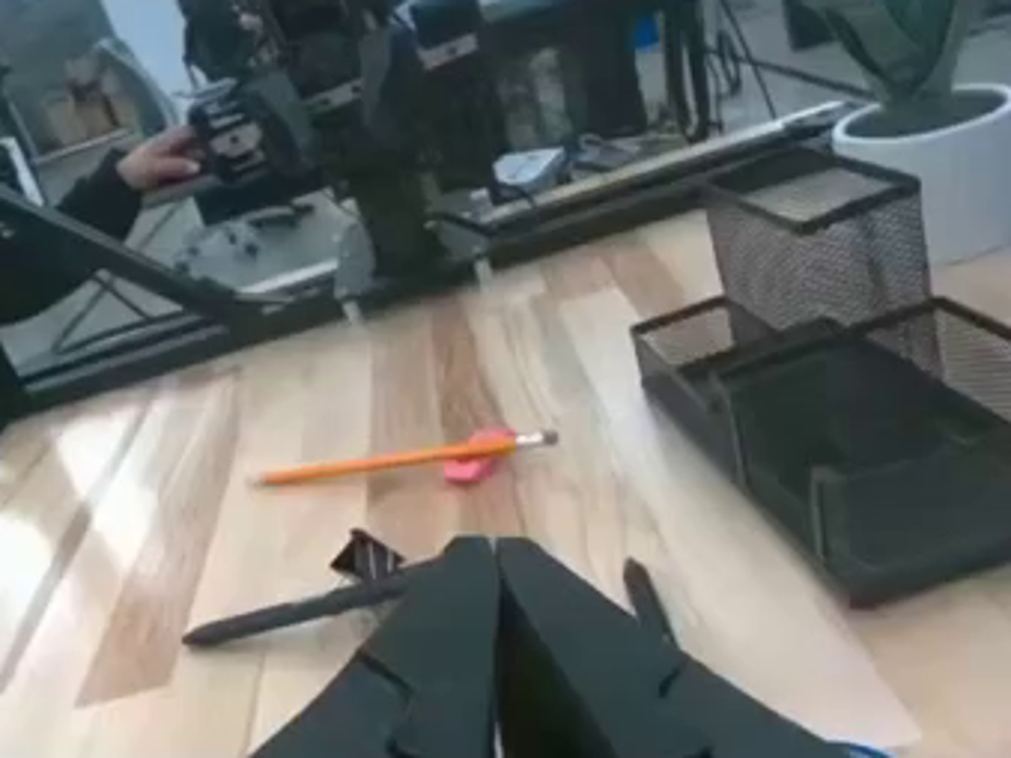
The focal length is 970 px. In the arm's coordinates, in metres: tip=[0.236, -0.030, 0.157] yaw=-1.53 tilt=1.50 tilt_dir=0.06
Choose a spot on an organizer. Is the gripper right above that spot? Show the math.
Organizer: at (902, 416)
Going straight down, the gripper lands: below the image
Error right in the image ≈ 0.167 m
Error up in the image ≈ 0.281 m
Image right, in the arm's axes = (cos(yaw), sin(yaw)) = (cos(-1.53), sin(-1.53)) = (0.041, -0.999)
Image up, in the arm's axes = (-sin(yaw), cos(yaw)) = (0.999, 0.041)
Move = error right × image right + error up × image up = 0.167 × (0.041, -0.999) + 0.281 × (0.999, 0.041) = (0.288, -0.155) m
Target = tip + move = (0.236, -0.030) + (0.288, -0.155) = (0.524, -0.185) m
Distance to move = √(0.288² + (-0.155)²) = 0.327 m
Lined up (within 0.02 m)? 0.327 ≥ 0.02, so no
